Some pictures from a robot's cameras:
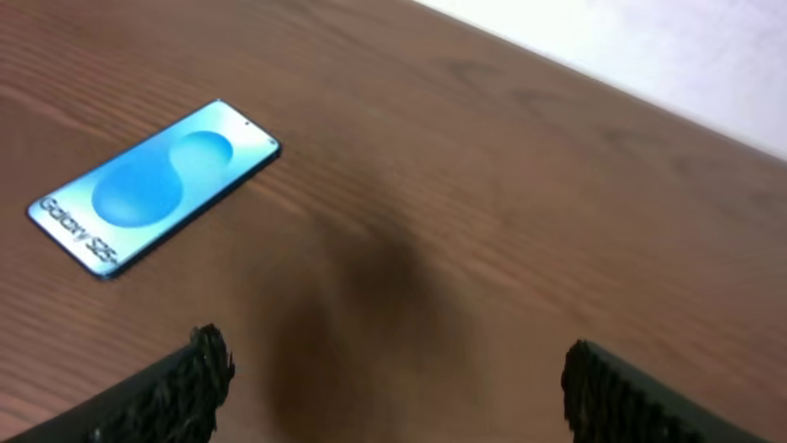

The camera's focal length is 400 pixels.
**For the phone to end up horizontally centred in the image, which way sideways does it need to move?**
right

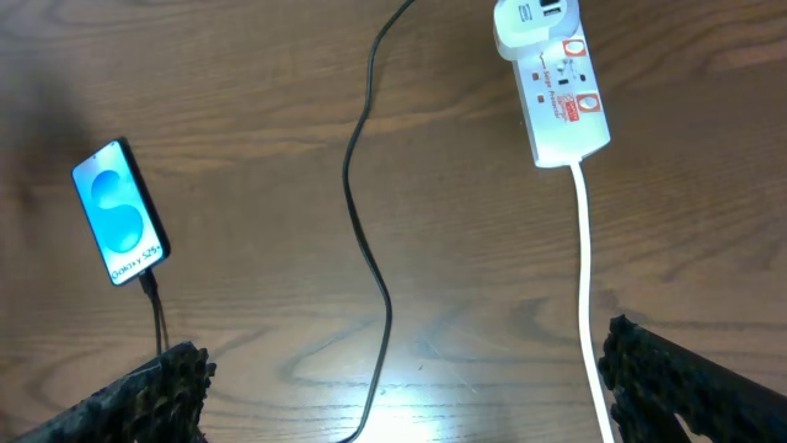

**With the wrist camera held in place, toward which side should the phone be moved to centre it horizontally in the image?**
right

